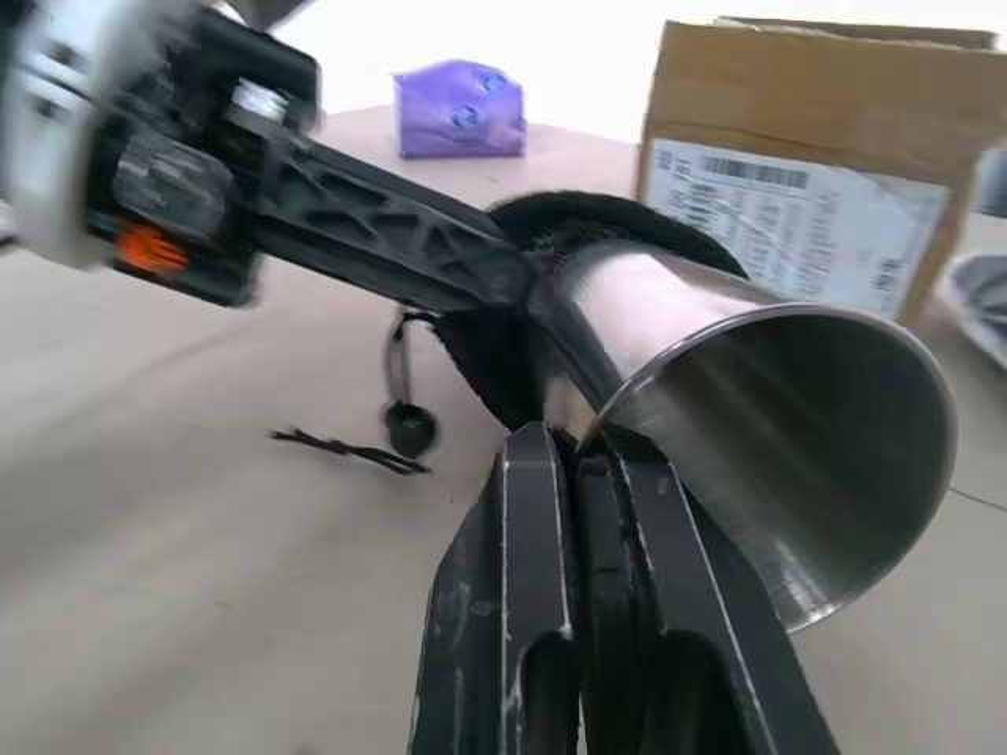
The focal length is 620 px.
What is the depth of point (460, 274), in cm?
14.0
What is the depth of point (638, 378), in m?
0.077
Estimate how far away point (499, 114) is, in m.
0.513
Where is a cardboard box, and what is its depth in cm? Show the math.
Position in the image: (817, 140)
Opposite edges: (646, 119), (973, 185)
Span in pixels = sqrt((973 - 646)^2 + (185 - 119)^2) = 334 px
Real span ≈ 13.2 cm
Depth = focal length * real span / span in pixels = 620 * 13.2 / 334 = 24.5 cm
